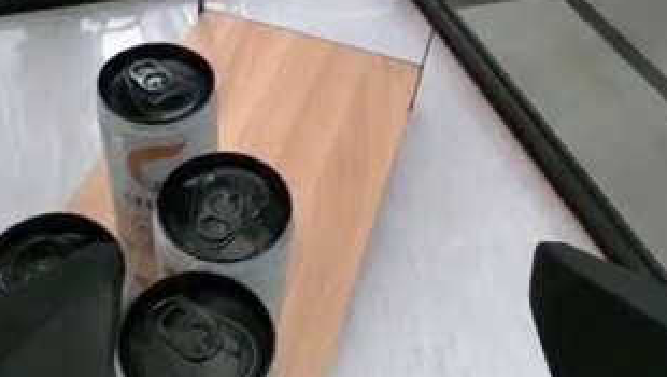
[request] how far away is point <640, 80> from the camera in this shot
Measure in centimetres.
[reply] 205.9 centimetres
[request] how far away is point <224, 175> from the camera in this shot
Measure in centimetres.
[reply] 28.8 centimetres
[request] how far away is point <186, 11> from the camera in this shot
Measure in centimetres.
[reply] 67.6 centimetres
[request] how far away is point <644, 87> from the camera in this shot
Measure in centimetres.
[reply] 204.5 centimetres
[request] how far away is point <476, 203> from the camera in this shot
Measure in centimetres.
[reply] 55.9 centimetres
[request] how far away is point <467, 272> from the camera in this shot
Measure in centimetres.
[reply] 51.5 centimetres
